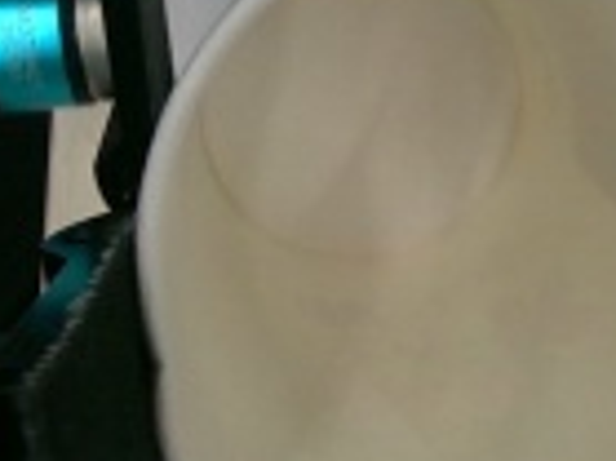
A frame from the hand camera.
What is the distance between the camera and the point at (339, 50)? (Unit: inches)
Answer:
That's 5.2 inches.
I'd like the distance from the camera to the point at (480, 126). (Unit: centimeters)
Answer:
It's 13.4 centimeters away.
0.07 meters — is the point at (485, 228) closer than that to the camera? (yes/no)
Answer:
No
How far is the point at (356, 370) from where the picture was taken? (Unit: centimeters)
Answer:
Estimated at 11.8 centimeters.
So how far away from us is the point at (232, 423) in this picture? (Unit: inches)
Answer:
Maybe 3.9 inches.
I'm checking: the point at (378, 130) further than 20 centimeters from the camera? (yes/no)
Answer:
No
